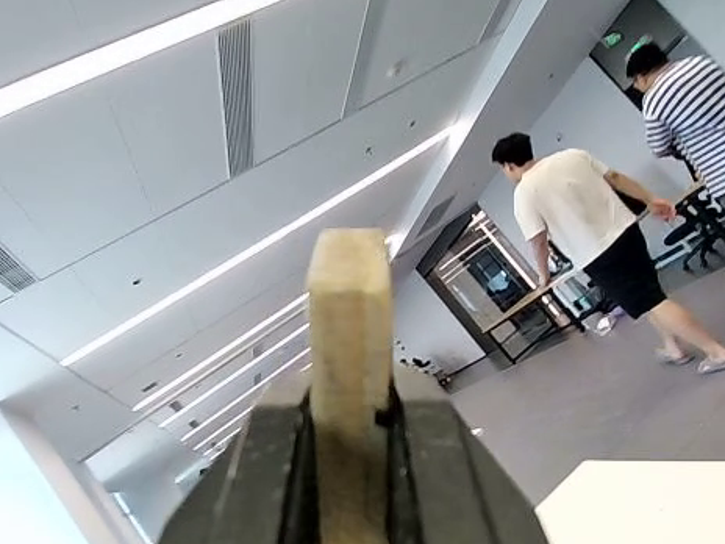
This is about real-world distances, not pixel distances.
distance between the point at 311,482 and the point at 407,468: 19mm
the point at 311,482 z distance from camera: 76mm
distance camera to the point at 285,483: 62mm
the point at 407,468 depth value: 65mm
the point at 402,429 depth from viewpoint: 74mm
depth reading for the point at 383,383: 78mm
